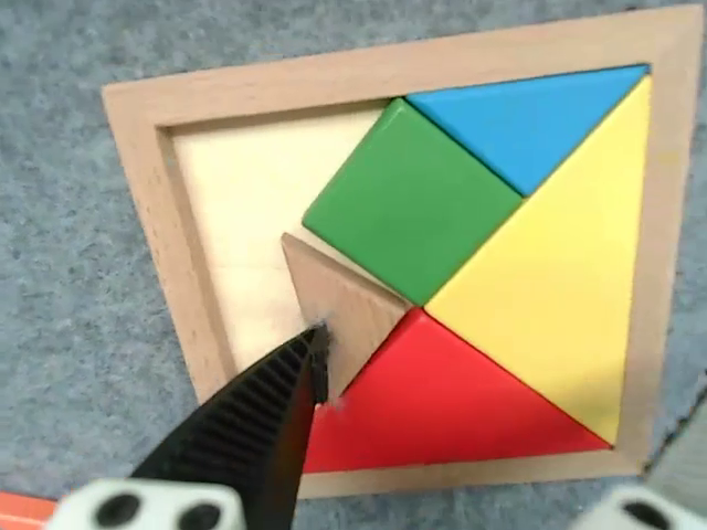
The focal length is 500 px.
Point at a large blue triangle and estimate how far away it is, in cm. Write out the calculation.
Location: (521, 126)
Endpoints: (526, 80), (540, 184)
Size in pixels = sqrt((540 - 526)**2 + (184 - 80)**2) = 105 px
Physical size ~ 2.2 cm
Distance = focal length * physical size / size in pixels = 500 * 2.2 / 105 = 10.5 cm
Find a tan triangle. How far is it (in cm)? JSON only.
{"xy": [359, 311], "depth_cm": 12.3}
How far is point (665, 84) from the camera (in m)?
0.102
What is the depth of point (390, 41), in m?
0.107
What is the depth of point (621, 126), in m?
0.104
